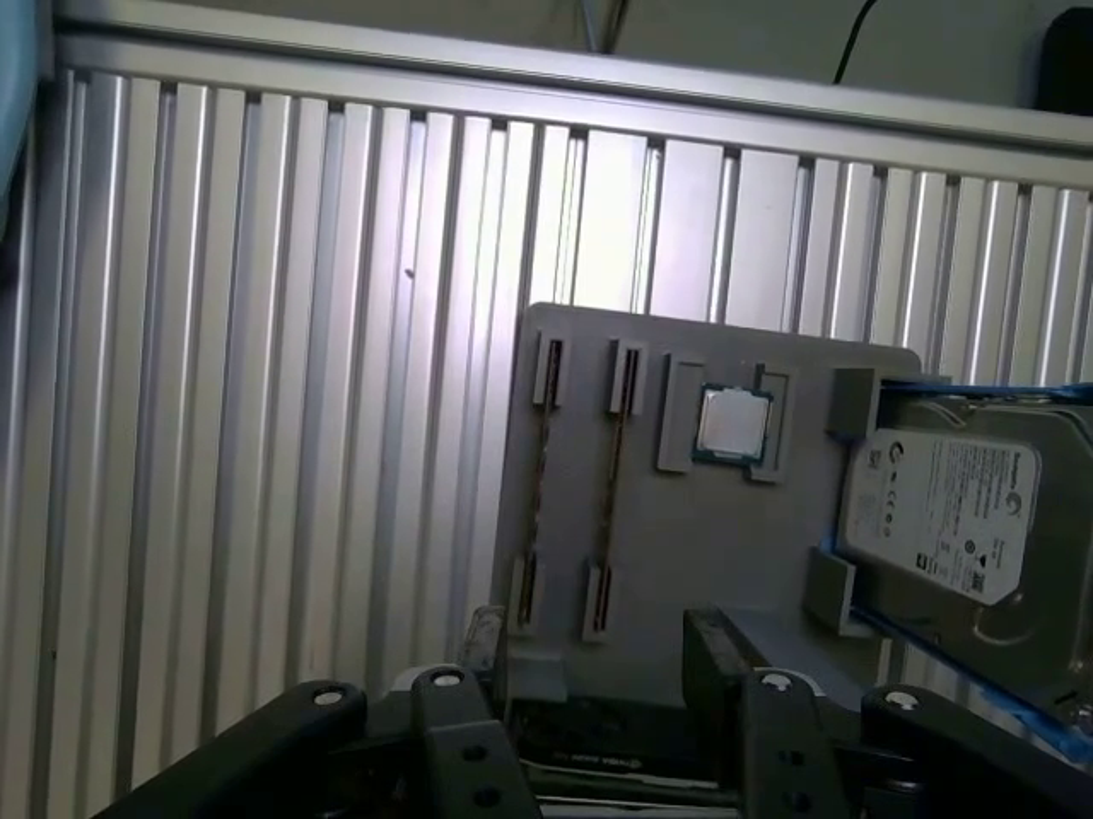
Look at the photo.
Question: If the square silver processor tows the hard drive behind it, which way is the pair heading in the image, left or right?
Answer: Left.

Question: Would a hand coming straight in from the right edge of the frame pass the square silver processor's horizontal position before reaching the hard drive's?
Answer: No.

